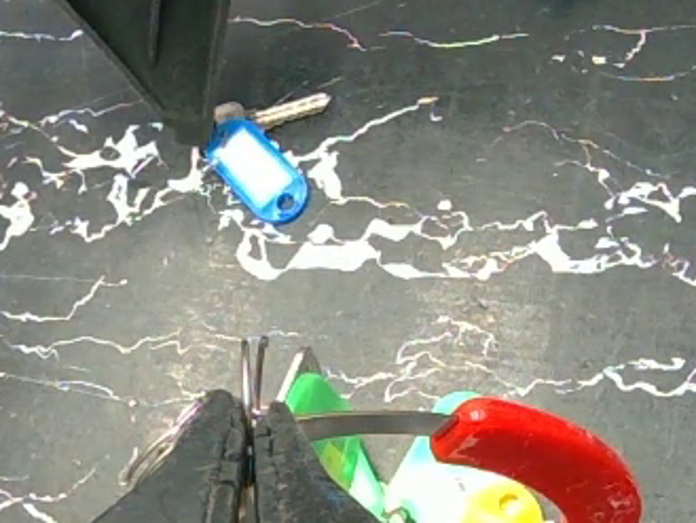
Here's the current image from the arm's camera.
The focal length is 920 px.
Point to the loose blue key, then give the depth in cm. (257,174), 32.6 cm
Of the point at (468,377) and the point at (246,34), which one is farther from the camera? That's the point at (246,34).
